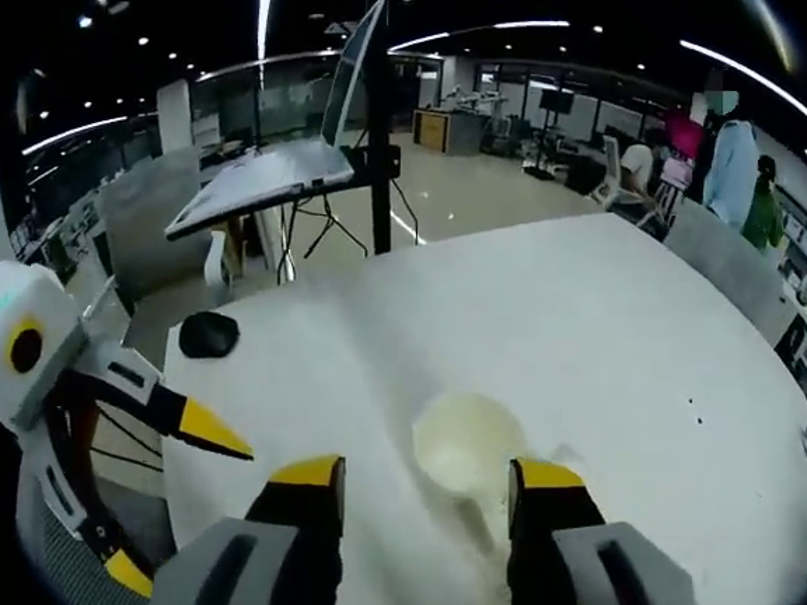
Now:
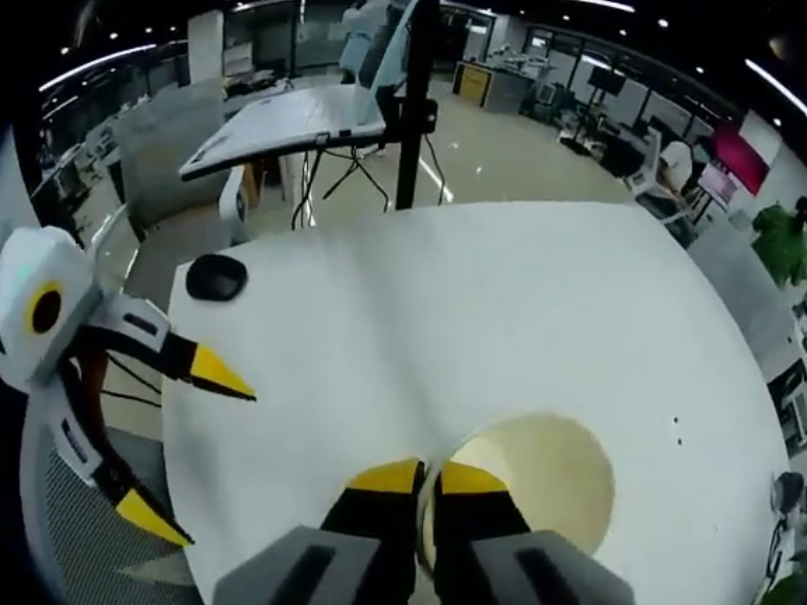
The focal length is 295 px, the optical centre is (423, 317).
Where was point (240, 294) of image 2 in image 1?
[233, 350]
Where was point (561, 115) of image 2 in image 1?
[520, 146]
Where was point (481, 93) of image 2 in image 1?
[441, 138]
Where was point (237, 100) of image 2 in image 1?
[211, 169]
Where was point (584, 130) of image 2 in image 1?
[545, 156]
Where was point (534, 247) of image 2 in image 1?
[515, 267]
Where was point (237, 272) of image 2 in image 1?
[228, 327]
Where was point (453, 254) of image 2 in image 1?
[437, 286]
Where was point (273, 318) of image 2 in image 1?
[268, 368]
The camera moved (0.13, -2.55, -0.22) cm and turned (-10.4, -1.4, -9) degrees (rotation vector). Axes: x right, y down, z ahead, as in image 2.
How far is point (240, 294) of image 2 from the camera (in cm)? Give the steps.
In image 1: (233, 350)
Lens distortion: too large to triangulate
Depth by eye: about 31.8 cm
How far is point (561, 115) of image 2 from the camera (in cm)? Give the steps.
In image 1: (520, 146)
Lens distortion: too large to triangulate
Depth by eye: about 366.5 cm
